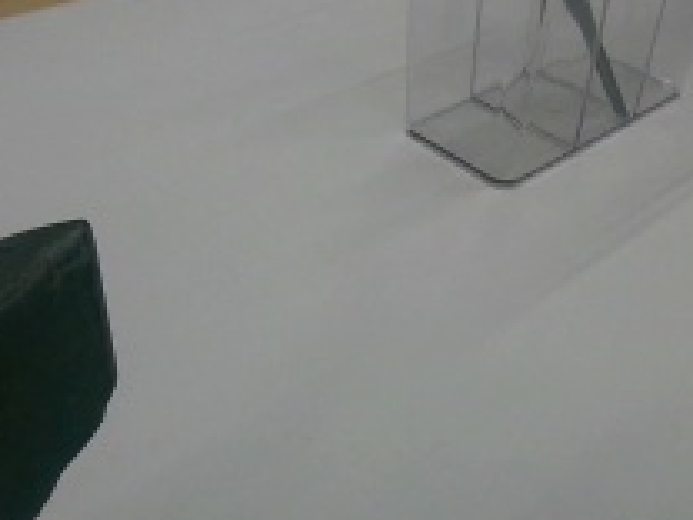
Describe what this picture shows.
A clear plastic container with a thin dark item inside stands on a pale surface, with a dark object at the left edge of the view.
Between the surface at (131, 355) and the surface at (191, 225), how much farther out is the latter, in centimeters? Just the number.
4.6
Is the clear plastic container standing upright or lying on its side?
The clear plastic container is standing upright.
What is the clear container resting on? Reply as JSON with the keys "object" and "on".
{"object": "clear container", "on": "white surface"}
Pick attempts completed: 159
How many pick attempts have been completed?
159 pick attempts have been completed.
